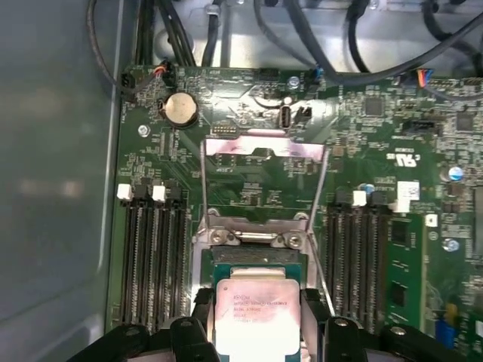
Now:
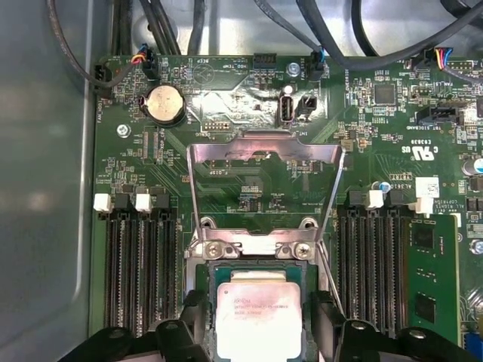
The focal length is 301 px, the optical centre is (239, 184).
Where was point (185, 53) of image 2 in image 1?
[199, 63]
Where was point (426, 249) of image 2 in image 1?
[400, 243]
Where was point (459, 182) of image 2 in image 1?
[437, 187]
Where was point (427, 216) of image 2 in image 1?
[403, 215]
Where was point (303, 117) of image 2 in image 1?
[300, 124]
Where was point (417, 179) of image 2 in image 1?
[399, 182]
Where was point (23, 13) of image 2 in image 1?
[71, 34]
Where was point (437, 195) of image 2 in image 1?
[417, 198]
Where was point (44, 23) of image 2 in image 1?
[85, 40]
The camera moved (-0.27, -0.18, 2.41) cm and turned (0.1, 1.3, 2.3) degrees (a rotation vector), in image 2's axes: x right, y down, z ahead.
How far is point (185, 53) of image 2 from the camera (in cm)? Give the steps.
In image 1: (199, 63)
Lens distortion: small
With the camera's turn undone = (199, 63) rotated by (-0.1, -1.3, -2.3) degrees = (187, 65)
Shift in y = 65 − 53 = 12 px
Pixels from centre = 65 − 184 = -119 px
Depth = (focal length × move down − pixels from centre × move ahead) ÷ shift = (301 × (-0.18) − (-119) × 2.41) ÷ 12 = (-54.18 − (-286.79)) ÷ 12 = 232.61 ÷ 12 = 19.4 cm
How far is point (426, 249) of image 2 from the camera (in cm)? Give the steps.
In image 1: (400, 243)
Lens distortion: small
With the camera's turn undone = (400, 243) rotated by (-0.1, -1.3, -2.3) degrees = (394, 237)
Shift in x = 394 − 426 = -32 px
Pixels from centre = 394 − 239 = 155 px
Depth = (focal length × move right − pixels from centre × move ahead) ÷ shift = (301 × (-0.27) − 155 × 2.41) ÷ (-32) = (-81.27 − 373.55) ÷ (-32) = -454.82 ÷ (-32) = 14.2 cm
